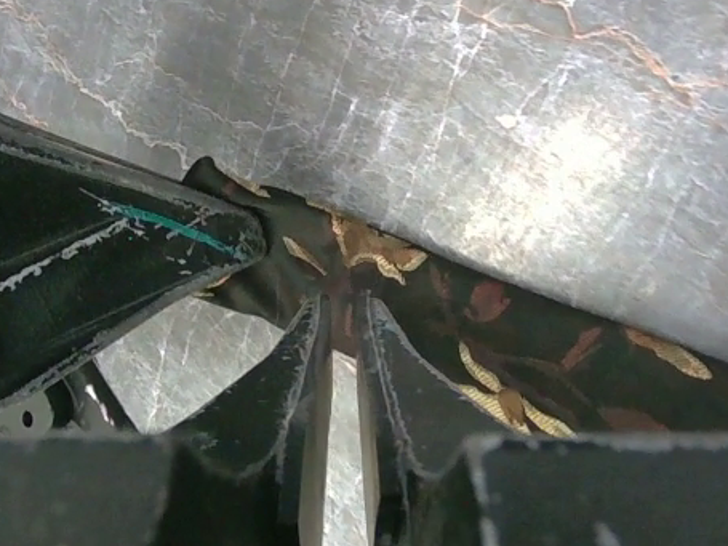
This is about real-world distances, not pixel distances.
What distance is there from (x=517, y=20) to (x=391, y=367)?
10.9 centimetres

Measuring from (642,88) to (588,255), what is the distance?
41 millimetres

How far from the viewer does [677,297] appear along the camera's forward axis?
0.517 ft

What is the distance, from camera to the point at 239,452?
0.071 meters

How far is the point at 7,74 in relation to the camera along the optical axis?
0.877ft

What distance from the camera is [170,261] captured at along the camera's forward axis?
168mm

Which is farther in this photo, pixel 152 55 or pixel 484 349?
pixel 152 55

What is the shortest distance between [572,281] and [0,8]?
0.245 metres

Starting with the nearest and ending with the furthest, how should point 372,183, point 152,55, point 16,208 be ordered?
point 16,208 < point 372,183 < point 152,55

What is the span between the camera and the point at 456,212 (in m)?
0.182

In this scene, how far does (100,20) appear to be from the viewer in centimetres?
24.2

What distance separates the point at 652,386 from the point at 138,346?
164mm

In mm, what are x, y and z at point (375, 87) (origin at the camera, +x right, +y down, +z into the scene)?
(3, -52, 191)

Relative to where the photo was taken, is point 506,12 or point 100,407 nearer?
point 506,12

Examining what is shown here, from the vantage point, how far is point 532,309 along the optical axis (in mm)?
169

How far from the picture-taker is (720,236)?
15.3cm

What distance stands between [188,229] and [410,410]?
9.8cm

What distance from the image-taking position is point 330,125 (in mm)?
198

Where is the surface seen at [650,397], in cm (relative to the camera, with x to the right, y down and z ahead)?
(6.3, 2.7, 15.4)

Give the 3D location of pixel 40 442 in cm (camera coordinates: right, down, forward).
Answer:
(-1.6, 0.8, 3.4)

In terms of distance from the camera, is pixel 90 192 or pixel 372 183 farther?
pixel 372 183

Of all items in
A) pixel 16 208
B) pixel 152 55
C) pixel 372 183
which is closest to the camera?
pixel 16 208

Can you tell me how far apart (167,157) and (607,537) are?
217mm
